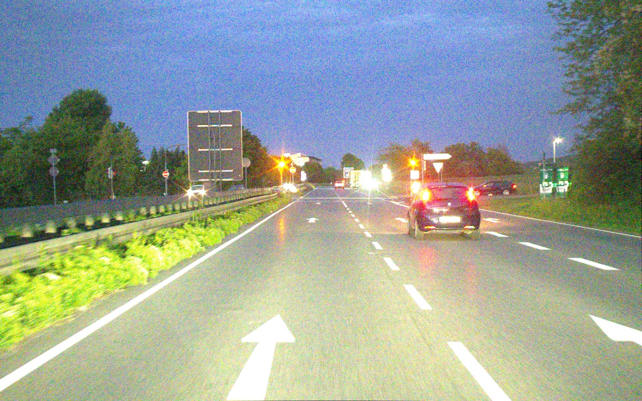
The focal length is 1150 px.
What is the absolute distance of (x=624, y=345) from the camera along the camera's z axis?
10809mm

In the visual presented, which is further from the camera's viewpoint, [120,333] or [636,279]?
[636,279]

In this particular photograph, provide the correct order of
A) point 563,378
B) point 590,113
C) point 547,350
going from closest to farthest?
point 563,378 < point 547,350 < point 590,113

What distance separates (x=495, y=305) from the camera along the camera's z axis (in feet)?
47.2

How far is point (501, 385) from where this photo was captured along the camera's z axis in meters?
8.65

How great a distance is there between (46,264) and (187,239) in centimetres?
866

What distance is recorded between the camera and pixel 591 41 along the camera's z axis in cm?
4499

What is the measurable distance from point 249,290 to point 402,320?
3950 millimetres

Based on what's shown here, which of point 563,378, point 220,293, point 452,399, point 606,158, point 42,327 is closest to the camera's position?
point 452,399

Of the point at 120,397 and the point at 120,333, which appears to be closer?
the point at 120,397

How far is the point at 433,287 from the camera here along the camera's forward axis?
54.6 feet

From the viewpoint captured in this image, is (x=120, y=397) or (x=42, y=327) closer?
(x=120, y=397)

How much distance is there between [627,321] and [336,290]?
4733 mm

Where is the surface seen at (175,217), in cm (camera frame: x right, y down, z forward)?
(-321, 47, 2556)

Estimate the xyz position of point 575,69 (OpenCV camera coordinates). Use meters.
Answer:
(10.97, -5.41, 48.91)

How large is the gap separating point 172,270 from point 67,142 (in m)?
62.1

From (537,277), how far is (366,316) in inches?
239

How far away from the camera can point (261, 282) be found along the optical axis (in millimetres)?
17503

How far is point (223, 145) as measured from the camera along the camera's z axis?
53.8 m

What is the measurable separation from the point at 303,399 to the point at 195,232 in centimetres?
1676

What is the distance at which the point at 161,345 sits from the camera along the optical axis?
10.8 metres

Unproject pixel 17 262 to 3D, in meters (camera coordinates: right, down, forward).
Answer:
(-3.42, 0.75, 13.01)

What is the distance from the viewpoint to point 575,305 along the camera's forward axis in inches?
558
